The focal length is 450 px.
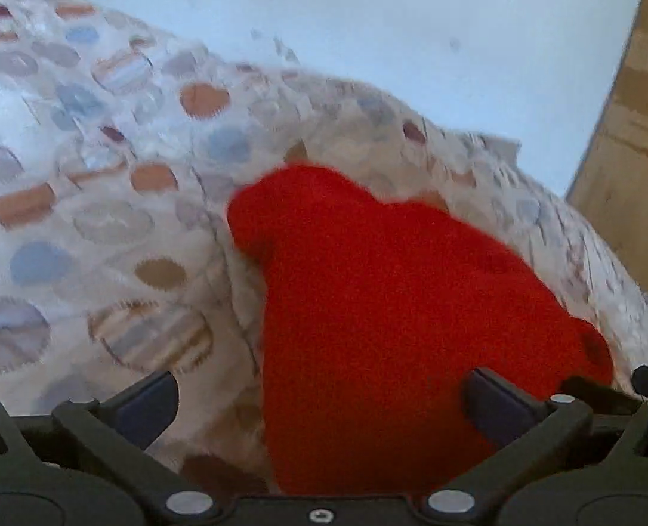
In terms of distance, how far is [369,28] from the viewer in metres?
1.26

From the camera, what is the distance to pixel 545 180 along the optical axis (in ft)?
4.87

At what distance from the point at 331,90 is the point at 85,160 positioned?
14.46 inches

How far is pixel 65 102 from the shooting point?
0.41m

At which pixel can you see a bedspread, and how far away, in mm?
(17, 189), 312 mm

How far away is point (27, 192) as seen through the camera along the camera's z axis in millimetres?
316

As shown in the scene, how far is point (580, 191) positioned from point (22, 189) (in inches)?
64.05

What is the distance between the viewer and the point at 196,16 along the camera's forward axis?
1236mm

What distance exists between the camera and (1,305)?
227 millimetres

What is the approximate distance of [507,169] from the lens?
0.74m

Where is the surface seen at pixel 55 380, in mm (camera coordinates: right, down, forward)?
(-142, 62, 199)

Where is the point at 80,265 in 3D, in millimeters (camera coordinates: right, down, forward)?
(-174, 2, 286)

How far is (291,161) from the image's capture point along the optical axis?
528mm

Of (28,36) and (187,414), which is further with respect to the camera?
(28,36)

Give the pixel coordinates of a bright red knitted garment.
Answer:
[394,284]

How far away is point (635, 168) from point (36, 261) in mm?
1503

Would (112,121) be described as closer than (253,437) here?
No

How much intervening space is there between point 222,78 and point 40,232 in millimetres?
335

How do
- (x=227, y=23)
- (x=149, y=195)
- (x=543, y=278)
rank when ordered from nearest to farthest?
(x=149, y=195)
(x=543, y=278)
(x=227, y=23)
